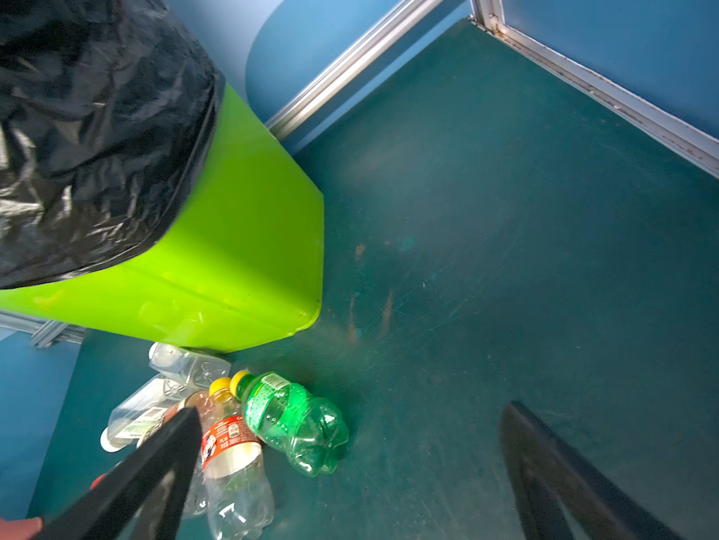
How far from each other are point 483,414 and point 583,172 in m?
0.235

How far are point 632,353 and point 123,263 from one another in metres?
0.390

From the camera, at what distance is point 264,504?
1.036ft

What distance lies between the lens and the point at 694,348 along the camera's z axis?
0.739 feet

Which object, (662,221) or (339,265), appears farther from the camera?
(339,265)

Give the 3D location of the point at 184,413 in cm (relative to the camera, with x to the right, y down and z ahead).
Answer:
(-5.3, 4.0, 9.0)

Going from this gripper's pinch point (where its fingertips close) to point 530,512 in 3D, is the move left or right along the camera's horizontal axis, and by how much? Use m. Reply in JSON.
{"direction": "right", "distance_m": 0.052}

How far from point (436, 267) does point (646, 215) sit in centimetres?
17.6

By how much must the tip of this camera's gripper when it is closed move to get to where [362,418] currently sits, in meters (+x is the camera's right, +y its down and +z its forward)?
(0.009, 0.098, 0.226)

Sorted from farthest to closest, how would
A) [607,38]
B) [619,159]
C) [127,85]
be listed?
[607,38], [619,159], [127,85]

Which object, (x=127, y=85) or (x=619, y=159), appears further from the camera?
(x=619, y=159)

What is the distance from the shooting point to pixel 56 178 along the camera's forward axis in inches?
6.72

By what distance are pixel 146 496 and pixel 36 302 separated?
12.34 inches

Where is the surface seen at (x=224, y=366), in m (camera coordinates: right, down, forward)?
(-0.200, 0.132, 0.440)

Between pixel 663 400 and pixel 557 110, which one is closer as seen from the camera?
pixel 663 400

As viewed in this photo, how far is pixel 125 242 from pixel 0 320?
816 millimetres

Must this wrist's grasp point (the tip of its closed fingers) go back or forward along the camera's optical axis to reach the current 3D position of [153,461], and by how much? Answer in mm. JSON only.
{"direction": "back", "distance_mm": 23}

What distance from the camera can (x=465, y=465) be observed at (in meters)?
0.265

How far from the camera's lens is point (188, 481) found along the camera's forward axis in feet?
0.303

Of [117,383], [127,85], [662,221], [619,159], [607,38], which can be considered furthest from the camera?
[117,383]

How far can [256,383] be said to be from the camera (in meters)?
0.337

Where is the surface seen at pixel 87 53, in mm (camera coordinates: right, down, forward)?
(-189, -140, 186)

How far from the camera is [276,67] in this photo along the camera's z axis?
48.4 cm

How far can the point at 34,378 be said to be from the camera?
682 mm

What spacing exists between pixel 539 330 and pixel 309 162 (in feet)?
1.480

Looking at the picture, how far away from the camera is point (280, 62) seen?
48.0 cm

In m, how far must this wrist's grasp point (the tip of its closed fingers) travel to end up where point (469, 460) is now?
0.218
